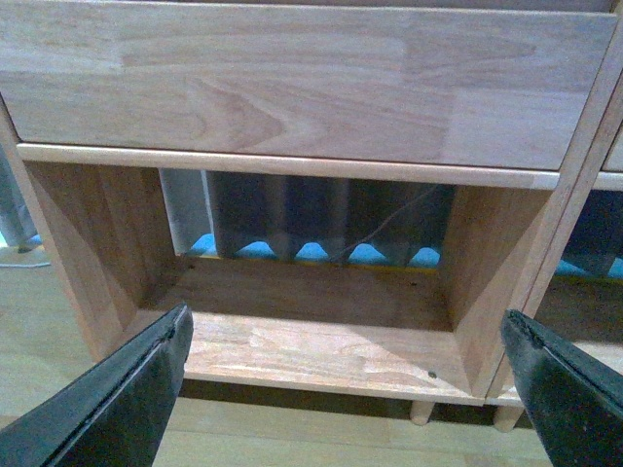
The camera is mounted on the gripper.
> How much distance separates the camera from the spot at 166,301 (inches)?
Around 30.0 inches
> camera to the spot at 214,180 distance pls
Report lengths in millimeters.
Around 824 millimeters
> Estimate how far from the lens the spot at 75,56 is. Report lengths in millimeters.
Around 354 millimeters
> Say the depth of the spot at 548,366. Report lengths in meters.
Around 0.084 meters
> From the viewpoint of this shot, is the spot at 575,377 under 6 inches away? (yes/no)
Yes
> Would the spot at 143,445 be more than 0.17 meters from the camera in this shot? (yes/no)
No
